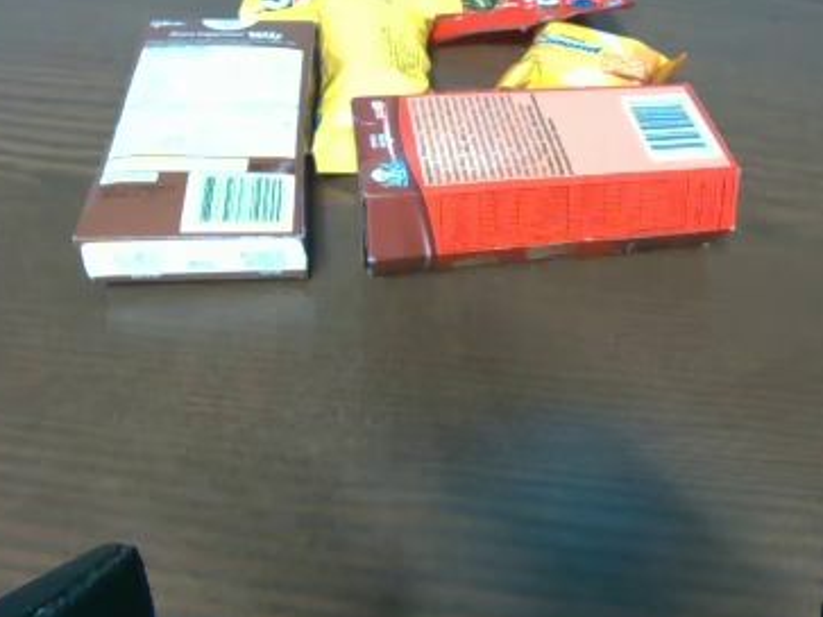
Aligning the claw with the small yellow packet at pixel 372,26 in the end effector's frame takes 5 centimetres left and 5 centimetres up.
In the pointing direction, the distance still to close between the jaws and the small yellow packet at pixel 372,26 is 28 centimetres.
